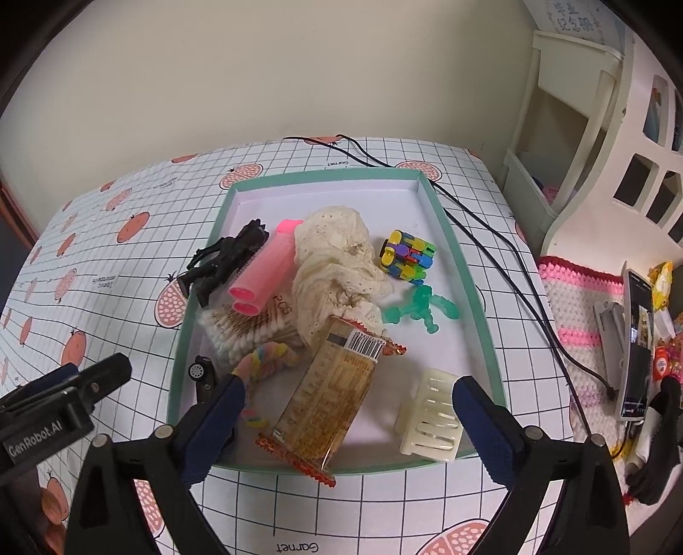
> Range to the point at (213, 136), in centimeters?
42.2 centimeters, roughly.
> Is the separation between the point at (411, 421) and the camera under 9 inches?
yes
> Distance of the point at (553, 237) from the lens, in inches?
Estimated at 8.7 inches.
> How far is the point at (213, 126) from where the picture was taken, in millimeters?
401 millimeters from the camera.
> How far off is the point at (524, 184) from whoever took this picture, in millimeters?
341 millimeters or so.
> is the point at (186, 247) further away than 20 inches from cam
no
